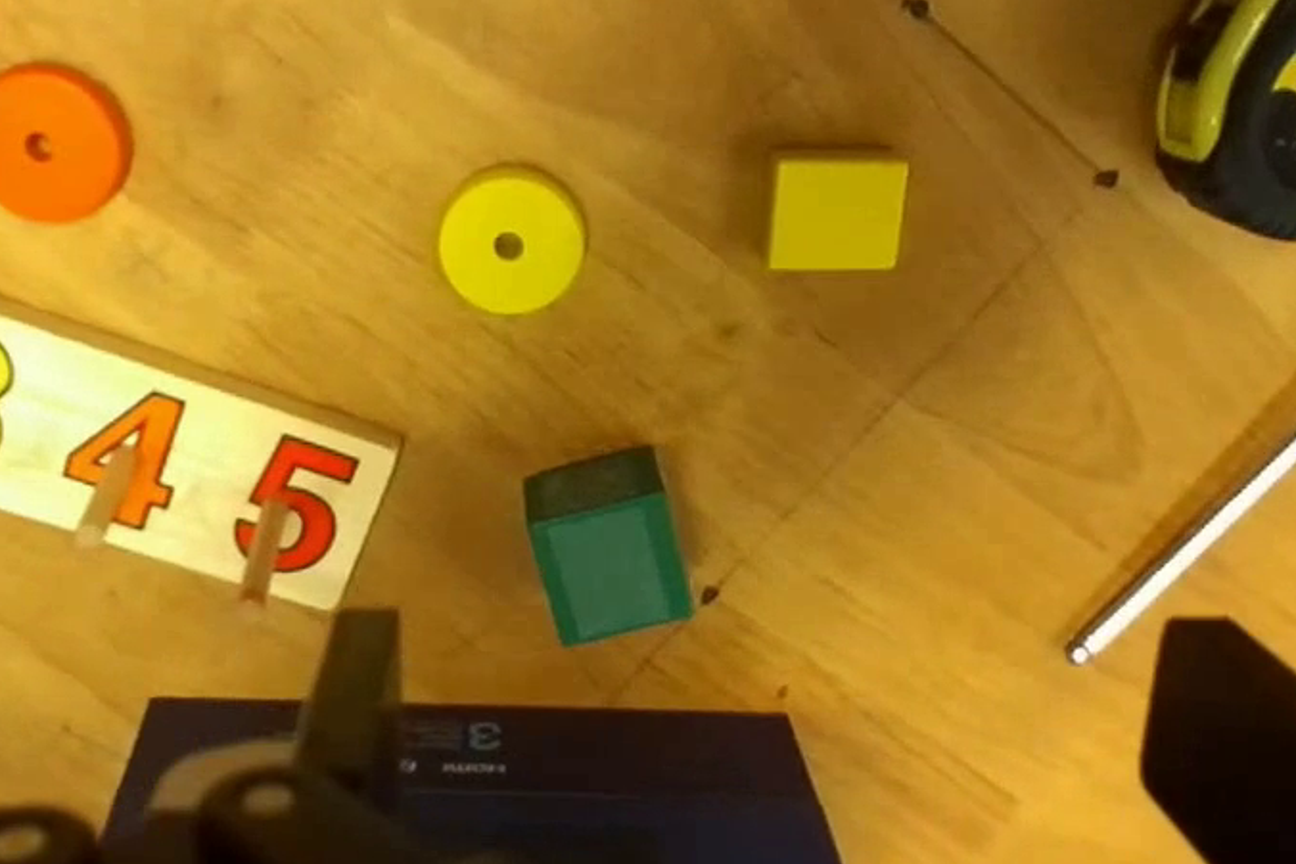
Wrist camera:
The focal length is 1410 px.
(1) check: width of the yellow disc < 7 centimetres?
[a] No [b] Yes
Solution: b
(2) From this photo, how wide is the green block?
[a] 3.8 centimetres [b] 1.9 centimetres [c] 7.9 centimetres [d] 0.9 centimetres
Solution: a
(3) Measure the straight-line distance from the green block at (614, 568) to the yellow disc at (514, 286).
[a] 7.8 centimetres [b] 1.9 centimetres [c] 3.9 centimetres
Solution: a
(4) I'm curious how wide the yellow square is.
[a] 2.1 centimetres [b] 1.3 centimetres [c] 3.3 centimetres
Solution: c
